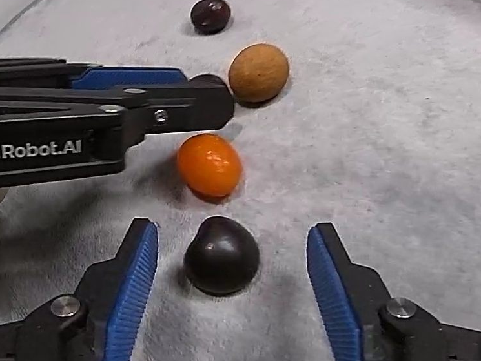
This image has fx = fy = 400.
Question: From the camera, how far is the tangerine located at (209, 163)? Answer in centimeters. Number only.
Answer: 16

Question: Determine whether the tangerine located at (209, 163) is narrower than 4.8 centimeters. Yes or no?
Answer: Yes.

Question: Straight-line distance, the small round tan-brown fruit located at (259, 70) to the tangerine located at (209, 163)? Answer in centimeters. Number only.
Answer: 5

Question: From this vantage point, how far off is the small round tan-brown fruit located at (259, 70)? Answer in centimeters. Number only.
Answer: 18

